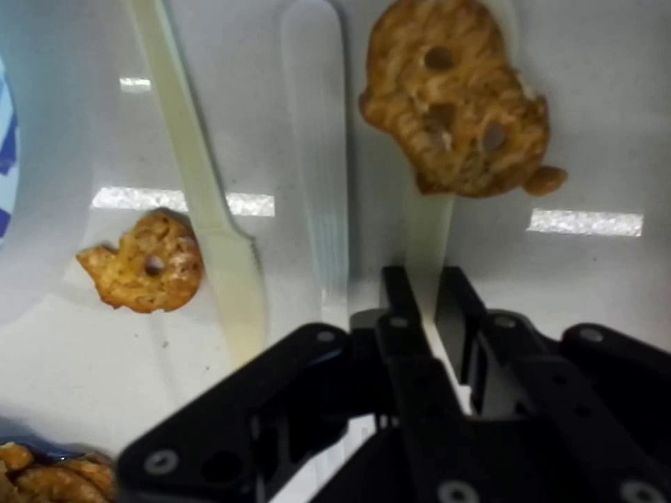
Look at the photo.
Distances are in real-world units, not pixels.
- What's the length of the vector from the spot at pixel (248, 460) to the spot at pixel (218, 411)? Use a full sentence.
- Between the spot at pixel (248, 460) and the spot at pixel (218, 411), the distance is 1.3 cm.
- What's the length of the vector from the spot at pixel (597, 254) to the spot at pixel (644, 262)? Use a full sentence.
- Between the spot at pixel (597, 254) and the spot at pixel (644, 262), the distance is 1.6 cm.
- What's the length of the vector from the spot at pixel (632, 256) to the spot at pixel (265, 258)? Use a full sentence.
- Between the spot at pixel (632, 256) and the spot at pixel (265, 258), the distance is 12.0 cm.
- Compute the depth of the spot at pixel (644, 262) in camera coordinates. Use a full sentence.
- The photo places the spot at pixel (644, 262) at a depth of 17.0 cm.
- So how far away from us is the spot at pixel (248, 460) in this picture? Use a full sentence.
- The spot at pixel (248, 460) lies at roughly 8.5 cm from the camera.
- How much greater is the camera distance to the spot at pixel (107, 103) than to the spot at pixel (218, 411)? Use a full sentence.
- Relative to the camera, the spot at pixel (107, 103) is deeper than the spot at pixel (218, 411) by 5.8 cm.
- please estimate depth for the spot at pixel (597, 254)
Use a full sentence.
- The depth at the spot at pixel (597, 254) is 16.9 cm.
